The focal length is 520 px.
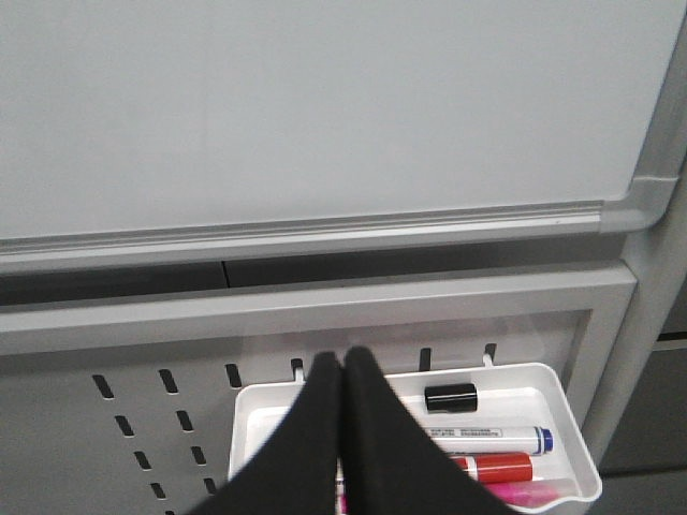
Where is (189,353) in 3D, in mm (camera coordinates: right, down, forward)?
(-97, 66, 323)

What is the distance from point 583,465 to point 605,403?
7.9 centimetres

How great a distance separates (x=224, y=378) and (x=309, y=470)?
0.957ft

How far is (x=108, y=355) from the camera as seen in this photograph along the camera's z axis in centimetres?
31.5

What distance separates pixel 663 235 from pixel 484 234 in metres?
0.09

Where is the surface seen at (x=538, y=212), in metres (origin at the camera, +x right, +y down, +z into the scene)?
(0.100, -0.018, 0.277)

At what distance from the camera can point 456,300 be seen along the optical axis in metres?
0.31

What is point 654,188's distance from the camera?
261 millimetres

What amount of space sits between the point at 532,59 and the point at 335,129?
0.09 meters

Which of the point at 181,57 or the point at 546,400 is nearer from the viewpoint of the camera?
the point at 181,57

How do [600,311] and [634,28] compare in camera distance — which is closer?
[634,28]

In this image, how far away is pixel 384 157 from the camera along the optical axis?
0.822 feet

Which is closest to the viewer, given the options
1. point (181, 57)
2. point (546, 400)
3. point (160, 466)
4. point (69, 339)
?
point (181, 57)

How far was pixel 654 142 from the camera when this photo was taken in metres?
0.25

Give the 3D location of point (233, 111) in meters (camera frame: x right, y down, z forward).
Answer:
(-0.050, -0.059, 0.231)

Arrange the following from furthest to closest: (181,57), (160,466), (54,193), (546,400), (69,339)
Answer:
(160,466) > (546,400) > (69,339) > (54,193) > (181,57)

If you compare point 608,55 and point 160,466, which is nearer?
point 608,55

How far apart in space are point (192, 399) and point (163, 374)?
3.2 centimetres

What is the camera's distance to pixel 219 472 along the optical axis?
0.41 m

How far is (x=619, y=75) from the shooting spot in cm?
23.8

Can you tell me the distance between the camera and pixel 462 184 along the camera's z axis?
0.26 meters

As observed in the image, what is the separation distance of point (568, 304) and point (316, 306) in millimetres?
152

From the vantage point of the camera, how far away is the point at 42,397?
0.33 metres
